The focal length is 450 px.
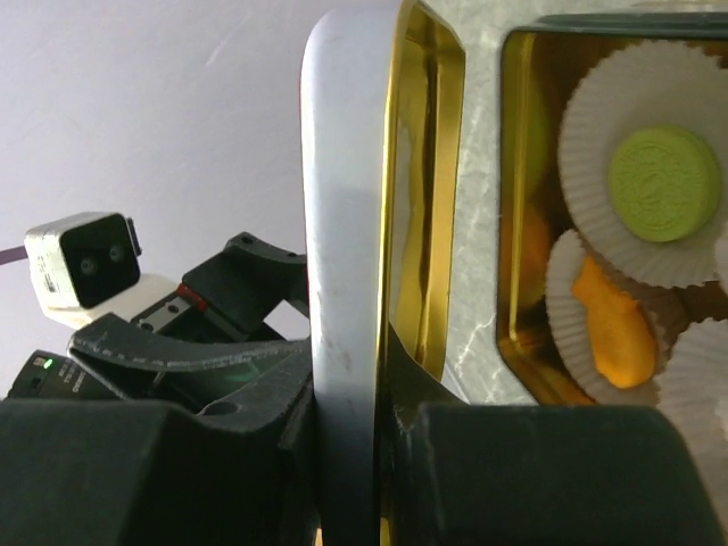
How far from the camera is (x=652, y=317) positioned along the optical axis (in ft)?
0.616

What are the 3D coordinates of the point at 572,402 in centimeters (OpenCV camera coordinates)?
(10.2, 6.7, 22.7)

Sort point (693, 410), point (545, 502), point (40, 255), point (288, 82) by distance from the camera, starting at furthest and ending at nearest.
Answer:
point (288, 82) → point (40, 255) → point (693, 410) → point (545, 502)

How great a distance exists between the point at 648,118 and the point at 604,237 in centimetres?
5.2

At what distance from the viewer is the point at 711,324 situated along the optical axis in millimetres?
157

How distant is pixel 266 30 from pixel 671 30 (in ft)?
1.046

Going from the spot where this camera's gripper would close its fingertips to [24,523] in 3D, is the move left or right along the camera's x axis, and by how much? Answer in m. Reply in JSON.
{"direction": "left", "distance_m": 0.017}

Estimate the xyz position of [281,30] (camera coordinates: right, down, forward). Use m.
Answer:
(-0.078, -0.206, 0.380)

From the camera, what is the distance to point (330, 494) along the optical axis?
0.284ft

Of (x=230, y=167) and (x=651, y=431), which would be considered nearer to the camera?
(x=651, y=431)

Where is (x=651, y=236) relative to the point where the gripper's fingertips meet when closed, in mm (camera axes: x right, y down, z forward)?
(115, -32, 26)

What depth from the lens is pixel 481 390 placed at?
45.0 cm

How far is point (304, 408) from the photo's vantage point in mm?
79

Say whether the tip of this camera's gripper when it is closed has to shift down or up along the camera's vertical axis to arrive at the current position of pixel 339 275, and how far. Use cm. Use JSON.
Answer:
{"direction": "up", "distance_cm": 1.8}

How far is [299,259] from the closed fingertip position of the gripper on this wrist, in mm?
131

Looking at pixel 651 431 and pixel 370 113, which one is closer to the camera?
pixel 651 431

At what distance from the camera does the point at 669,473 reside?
3.0 centimetres

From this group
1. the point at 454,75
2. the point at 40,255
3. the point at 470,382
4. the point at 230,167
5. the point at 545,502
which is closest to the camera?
the point at 545,502

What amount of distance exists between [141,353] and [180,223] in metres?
0.307

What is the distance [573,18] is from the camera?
0.199 metres

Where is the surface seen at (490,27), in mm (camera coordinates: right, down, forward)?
(72, -148, 270)

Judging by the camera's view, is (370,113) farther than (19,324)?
No

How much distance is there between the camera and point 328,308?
0.079m

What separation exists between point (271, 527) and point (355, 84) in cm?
6.9

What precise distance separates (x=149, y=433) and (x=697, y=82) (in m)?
0.195

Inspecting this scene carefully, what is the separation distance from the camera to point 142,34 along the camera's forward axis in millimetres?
354
